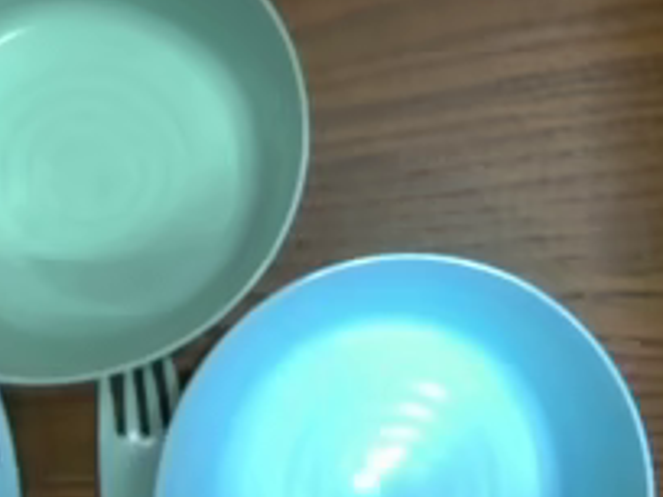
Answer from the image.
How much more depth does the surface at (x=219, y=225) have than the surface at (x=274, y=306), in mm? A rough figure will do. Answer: 43mm
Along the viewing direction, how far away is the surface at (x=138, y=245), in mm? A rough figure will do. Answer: 303mm
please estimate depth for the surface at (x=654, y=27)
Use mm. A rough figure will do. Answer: 321mm
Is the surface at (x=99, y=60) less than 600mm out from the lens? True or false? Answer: true
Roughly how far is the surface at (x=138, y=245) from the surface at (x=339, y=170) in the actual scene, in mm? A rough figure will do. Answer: 60mm
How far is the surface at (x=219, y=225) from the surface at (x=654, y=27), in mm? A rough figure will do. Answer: 147mm
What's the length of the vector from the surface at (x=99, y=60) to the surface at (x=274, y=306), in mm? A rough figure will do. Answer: 97mm
